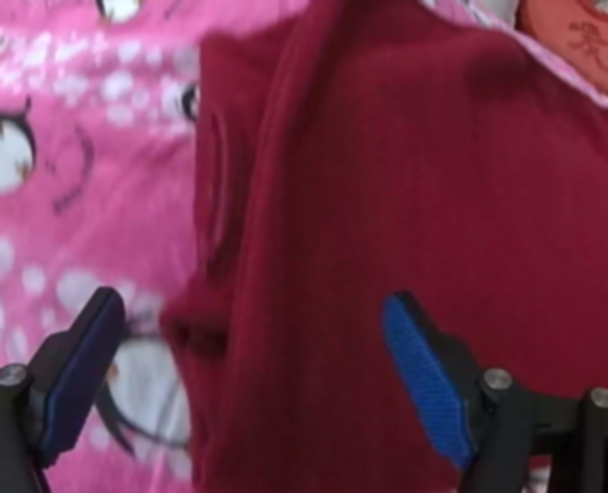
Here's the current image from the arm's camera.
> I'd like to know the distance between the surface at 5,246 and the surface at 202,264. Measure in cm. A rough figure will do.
8
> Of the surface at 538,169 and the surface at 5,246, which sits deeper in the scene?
surface at 538,169
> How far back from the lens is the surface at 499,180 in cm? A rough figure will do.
19
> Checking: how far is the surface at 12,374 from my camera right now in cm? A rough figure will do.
7
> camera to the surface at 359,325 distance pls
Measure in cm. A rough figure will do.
14
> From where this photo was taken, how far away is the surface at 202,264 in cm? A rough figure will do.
14
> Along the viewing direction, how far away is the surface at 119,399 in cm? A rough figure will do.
12
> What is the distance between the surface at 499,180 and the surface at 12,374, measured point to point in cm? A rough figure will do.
21
